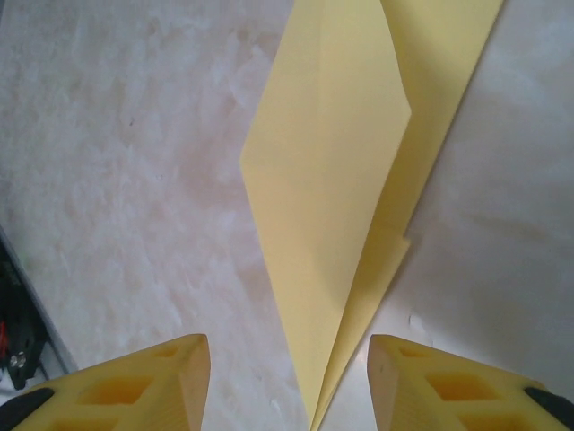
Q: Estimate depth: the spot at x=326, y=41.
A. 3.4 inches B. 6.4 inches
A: B
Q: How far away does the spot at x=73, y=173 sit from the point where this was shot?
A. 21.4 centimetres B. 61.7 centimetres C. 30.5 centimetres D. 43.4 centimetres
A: C
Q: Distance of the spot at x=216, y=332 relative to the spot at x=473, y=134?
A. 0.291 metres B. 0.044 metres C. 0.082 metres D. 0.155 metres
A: D
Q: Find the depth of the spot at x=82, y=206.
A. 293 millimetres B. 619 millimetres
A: A
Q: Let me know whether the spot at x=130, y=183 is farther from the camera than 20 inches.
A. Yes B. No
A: B
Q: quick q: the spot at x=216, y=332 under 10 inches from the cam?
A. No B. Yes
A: B
